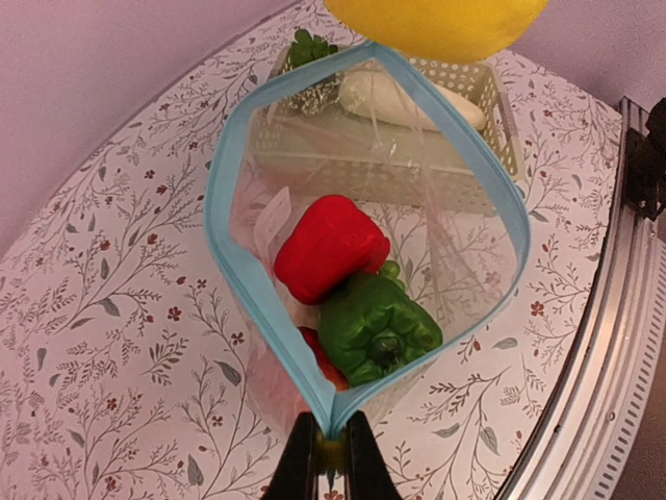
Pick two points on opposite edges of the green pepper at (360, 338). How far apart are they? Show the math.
True size ~ 6.2 cm
Edges: (331, 361), (410, 299)
Size in pixels = sqrt((410 - 331)**2 + (361 - 299)**2) = 100 px
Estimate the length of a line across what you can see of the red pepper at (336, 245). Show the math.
True size ~ 8.5 cm
Edges: (290, 291), (367, 215)
Size in pixels = sqrt((367 - 290)**2 + (291 - 215)**2) = 108 px
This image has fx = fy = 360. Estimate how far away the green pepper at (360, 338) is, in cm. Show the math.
Distance from the camera = focal length * true size / size in pixels = 360 * 6.2 / 100 = 22.3 cm
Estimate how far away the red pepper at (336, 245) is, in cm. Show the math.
Distance from the camera = focal length * true size / size in pixels = 360 * 8.5 / 108 = 28.3 cm
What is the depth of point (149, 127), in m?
0.493
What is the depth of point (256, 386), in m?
0.319
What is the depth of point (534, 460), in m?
0.268
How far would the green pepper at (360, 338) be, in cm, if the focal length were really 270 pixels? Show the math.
Distance from the camera = focal length * true size / size in pixels = 270 * 6.2 / 100 = 16.7 cm
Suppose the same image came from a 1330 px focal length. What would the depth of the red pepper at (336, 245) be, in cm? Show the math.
Distance from the camera = focal length * true size / size in pixels = 1330 * 8.5 / 108 = 104.7 cm
